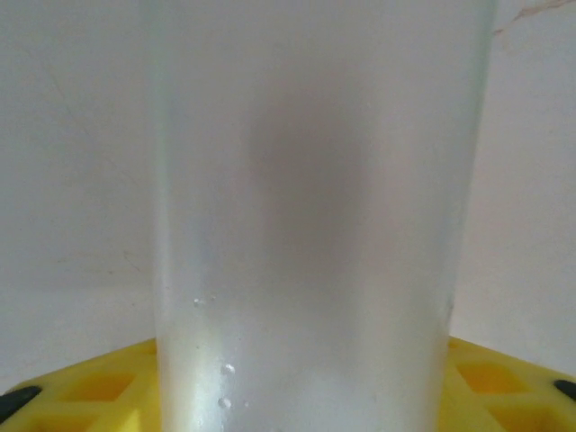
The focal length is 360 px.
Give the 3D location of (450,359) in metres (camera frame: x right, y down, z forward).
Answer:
(0.033, 0.029, 0.071)

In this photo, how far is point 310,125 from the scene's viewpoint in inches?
3.85

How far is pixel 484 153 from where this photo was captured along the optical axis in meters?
0.106

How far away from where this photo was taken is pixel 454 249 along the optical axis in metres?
0.112

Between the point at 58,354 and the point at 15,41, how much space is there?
0.099m

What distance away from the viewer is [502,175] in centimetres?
10.8

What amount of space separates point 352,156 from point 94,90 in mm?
78

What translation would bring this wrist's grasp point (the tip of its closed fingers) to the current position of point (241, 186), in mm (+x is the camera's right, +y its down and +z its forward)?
(-15, -43, 6)

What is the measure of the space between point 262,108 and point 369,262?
0.053 metres

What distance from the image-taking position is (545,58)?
0.101 meters

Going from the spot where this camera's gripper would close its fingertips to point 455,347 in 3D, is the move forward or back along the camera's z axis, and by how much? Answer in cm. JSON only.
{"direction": "back", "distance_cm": 1.7}

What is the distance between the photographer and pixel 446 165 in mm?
107

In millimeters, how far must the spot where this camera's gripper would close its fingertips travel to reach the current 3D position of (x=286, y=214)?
35

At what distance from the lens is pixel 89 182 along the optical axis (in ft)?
0.355

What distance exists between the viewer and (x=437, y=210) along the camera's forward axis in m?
0.109

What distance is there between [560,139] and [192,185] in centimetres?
11.1

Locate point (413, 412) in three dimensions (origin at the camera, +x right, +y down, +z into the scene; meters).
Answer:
(0.026, 0.041, 0.072)

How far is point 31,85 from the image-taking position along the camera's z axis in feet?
0.338

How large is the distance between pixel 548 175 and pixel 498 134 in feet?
0.068

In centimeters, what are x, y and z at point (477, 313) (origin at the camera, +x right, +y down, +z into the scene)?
(6.2, 3.2, 11.6)

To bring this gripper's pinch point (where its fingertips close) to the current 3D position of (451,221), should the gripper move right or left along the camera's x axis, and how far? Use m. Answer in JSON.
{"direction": "right", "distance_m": 0.049}

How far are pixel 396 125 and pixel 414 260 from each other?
41mm
